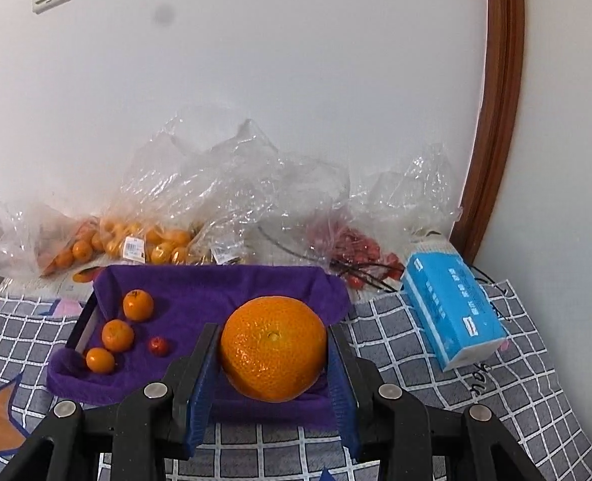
**Guess how far the point at (484, 311) is from the lens. Report lengths in mm.**
325 mm.

**Guess how far the point at (142, 307) is from the lens. Report lengths in mm.**
354 mm.

**Guess how far the point at (319, 433) is from the lens. Report lengths in mm.**
263 mm.

**Guess how far the point at (145, 76) is from the lens. Report lengths in mm.**
403 mm.

**Guess how far the point at (503, 147) is from the lens. Report lengths in mm.**
470 mm.

